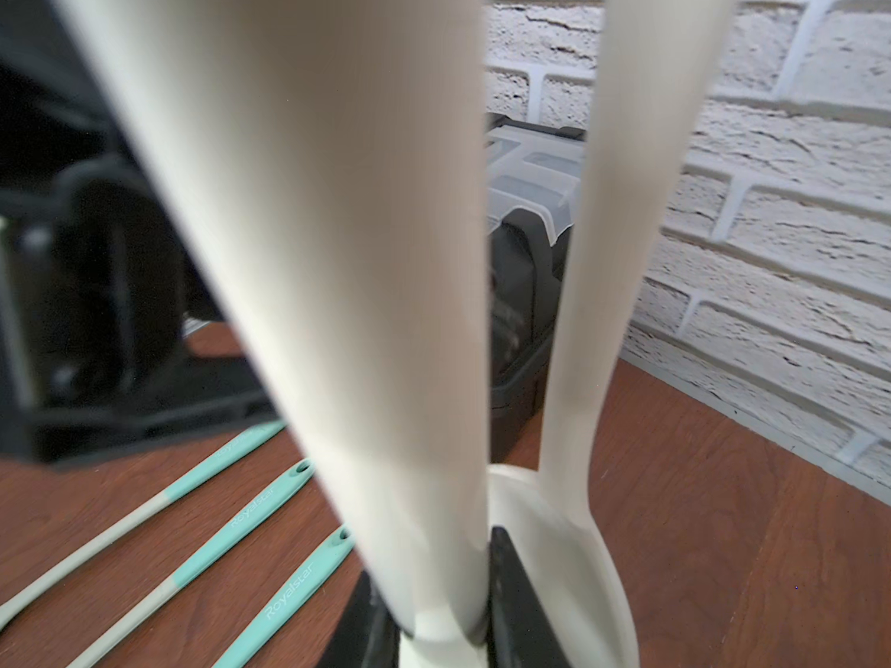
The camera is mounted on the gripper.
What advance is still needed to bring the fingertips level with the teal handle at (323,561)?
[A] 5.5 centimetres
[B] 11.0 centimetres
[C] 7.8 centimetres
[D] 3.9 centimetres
[B]
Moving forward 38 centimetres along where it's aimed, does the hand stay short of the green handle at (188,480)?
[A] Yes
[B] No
[B]
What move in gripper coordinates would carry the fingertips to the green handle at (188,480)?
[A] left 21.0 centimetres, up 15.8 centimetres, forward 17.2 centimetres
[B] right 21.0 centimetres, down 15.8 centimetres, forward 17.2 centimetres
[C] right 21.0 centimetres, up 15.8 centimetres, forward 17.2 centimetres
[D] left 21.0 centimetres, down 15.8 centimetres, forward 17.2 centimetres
[D]
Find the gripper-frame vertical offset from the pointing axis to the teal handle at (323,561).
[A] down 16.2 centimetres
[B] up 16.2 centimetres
[A]
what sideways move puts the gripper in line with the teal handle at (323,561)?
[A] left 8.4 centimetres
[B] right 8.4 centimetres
[A]
